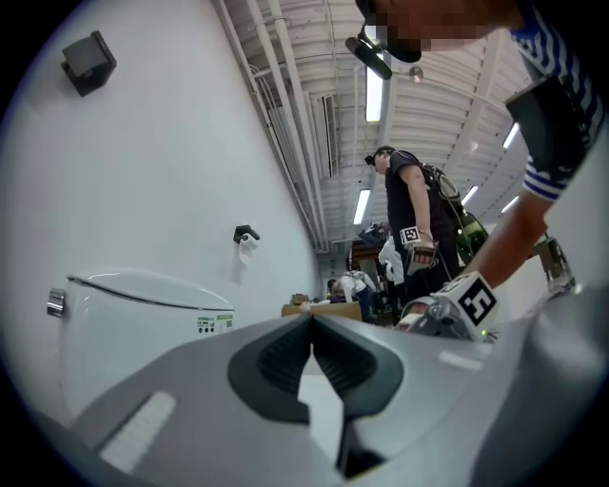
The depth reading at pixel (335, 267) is 4.12 m.
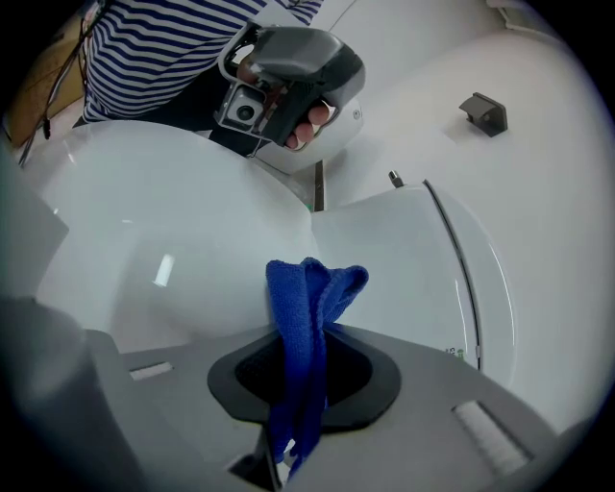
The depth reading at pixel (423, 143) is 0.50 m.
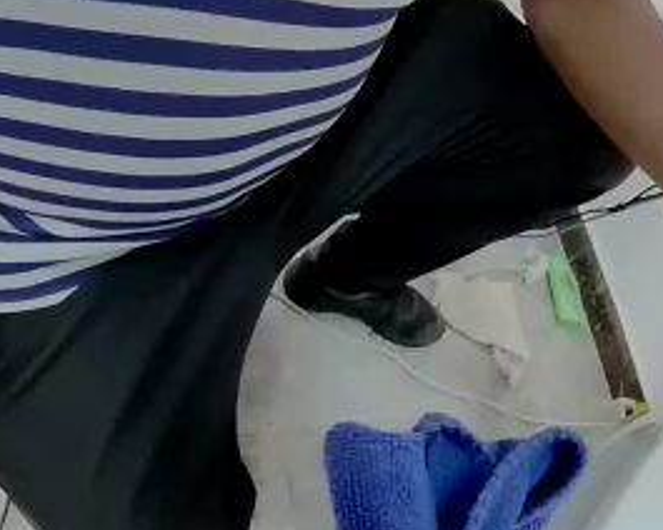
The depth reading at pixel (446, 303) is 0.71 m.
